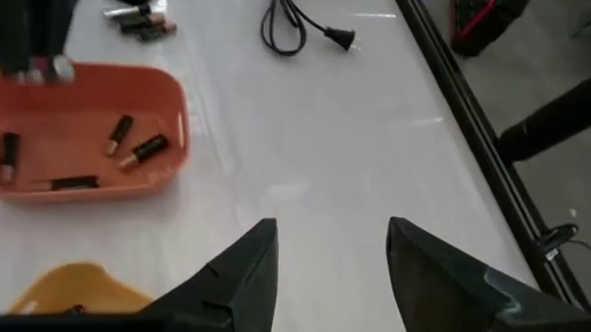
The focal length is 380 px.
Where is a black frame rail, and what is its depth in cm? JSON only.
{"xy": [551, 271], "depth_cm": 43.2}
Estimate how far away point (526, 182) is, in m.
1.71
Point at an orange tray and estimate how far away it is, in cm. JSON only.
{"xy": [61, 116], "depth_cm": 32.2}
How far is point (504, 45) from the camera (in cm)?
226.4
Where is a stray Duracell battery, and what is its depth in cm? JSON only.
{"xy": [10, 139], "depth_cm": 29.5}
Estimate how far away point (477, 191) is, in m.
0.46
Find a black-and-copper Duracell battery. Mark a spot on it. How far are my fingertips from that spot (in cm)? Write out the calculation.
Where the fingertips would meet: pixel (340, 239), depth ~ 10.9 cm
Black-and-copper Duracell battery: pixel (156, 145), depth ~ 33.1 cm
Ahead = object depth - fingertip depth = 33.1 - 10.9 = 22.2 cm
Right of the fingertips ~ -14.1 cm
Down from the fingertips ~ -4.6 cm
Total distance = sqrt(ahead**2 + right**2 + down**2) = sqrt(22.2**2 + (-14.1)**2 + (-4.6)**2) = 26.7 cm
